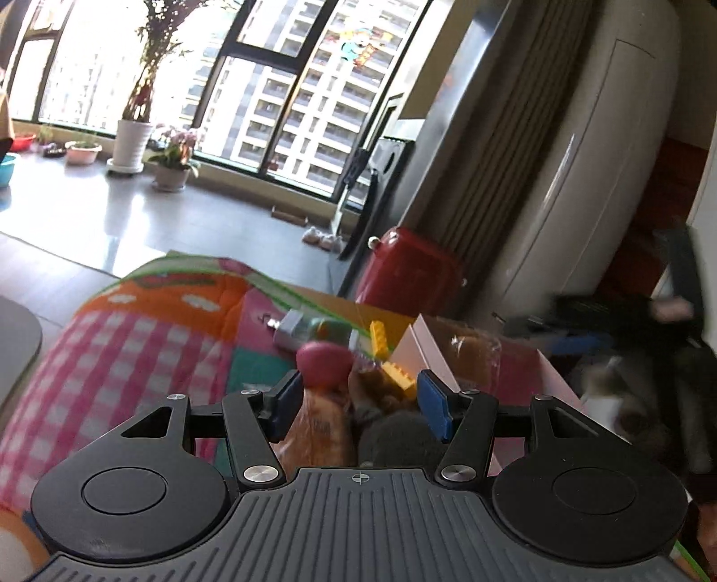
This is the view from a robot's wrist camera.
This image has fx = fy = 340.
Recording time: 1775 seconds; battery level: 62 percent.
**Question:** Estimate depth: the surface at (308,204). Use a full sentence.
**Answer:** The surface at (308,204) appears at a camera distance of 2.58 meters.

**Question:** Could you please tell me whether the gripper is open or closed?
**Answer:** It is open.

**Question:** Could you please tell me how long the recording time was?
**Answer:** 1775 seconds

**Question:** Estimate the distance from the camera to the surface at (340,230). Use a full sentence.
**Answer:** From where the picture was taken, the surface at (340,230) is about 2.19 meters away.

**Question:** In this picture, how far from the camera is the patchwork quilt at (135,340)? Use a full sentence.
**Answer:** As far as I can tell, the patchwork quilt at (135,340) is 0.21 meters from the camera.

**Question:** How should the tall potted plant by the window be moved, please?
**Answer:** Keep it upright, supporting the pot.

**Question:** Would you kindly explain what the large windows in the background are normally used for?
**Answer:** They let daylight into the room and give a view outside.

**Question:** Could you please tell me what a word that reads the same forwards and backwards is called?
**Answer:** A palindrome

